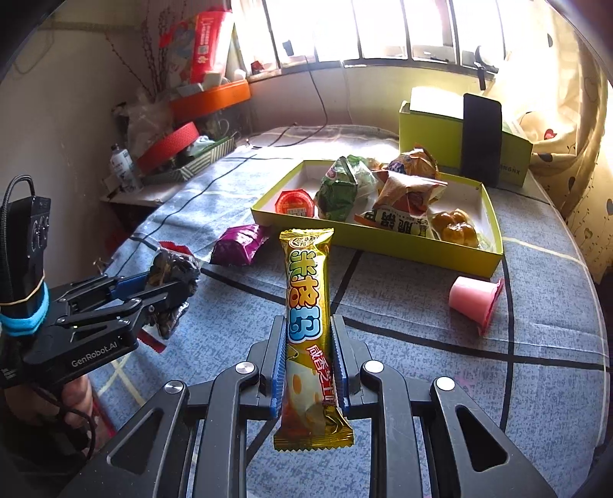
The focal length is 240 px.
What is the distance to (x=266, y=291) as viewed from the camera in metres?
0.221

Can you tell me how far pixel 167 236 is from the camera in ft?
1.077

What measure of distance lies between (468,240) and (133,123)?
948mm

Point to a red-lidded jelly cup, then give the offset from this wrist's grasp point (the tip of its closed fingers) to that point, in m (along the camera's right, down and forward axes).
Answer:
[295,203], offset (-0.013, -0.102, 0.136)

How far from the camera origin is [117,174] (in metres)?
0.521

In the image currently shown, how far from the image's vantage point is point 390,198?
0.665 ft

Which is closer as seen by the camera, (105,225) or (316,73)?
(316,73)

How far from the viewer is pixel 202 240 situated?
0.972 feet

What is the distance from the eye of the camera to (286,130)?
1.975 feet

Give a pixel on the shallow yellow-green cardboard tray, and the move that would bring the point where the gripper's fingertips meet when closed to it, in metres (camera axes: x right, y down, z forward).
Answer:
(383, 239), offset (0.072, -0.056, 0.085)

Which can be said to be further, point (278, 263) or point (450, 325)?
point (278, 263)

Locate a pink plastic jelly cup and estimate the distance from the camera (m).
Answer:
[475,299], 0.143 m

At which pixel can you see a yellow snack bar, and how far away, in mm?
(308, 330), 104 mm

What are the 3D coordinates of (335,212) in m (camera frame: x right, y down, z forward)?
(0.031, -0.051, 0.245)

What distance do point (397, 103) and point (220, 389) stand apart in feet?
2.356

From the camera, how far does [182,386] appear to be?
6.3 cm

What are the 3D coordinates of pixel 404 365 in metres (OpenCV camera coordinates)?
(0.071, 0.076, 0.149)

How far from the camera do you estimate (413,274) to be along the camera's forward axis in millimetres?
205

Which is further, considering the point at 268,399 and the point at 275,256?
the point at 275,256

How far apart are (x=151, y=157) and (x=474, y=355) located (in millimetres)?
747

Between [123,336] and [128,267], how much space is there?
0.260 metres

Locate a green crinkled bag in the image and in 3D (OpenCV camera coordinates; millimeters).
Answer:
(341,190), at (37, -73, 235)

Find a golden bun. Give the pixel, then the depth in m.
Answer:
(454, 228), 0.208 m
